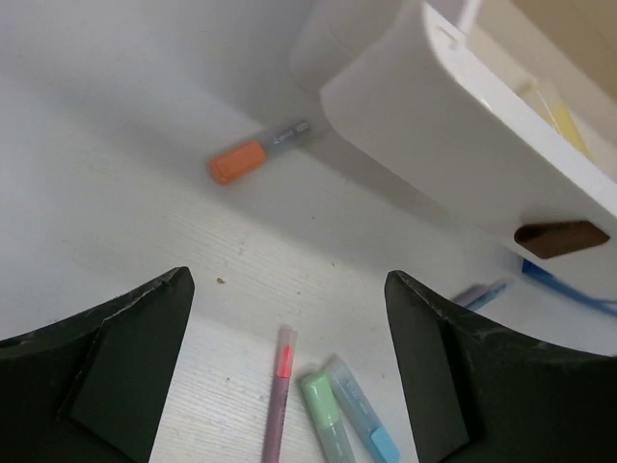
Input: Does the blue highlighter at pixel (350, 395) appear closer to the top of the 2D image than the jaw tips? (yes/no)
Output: no
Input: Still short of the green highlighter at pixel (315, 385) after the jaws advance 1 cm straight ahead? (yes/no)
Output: yes
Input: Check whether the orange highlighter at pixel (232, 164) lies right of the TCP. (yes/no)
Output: no
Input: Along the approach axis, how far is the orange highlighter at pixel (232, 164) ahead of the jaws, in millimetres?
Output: 156 mm
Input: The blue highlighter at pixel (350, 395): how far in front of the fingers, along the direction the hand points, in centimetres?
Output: 2.2 cm
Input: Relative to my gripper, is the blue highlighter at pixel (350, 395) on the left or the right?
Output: right
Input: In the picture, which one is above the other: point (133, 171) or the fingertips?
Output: point (133, 171)
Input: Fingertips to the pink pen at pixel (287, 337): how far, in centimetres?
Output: 19.2 cm
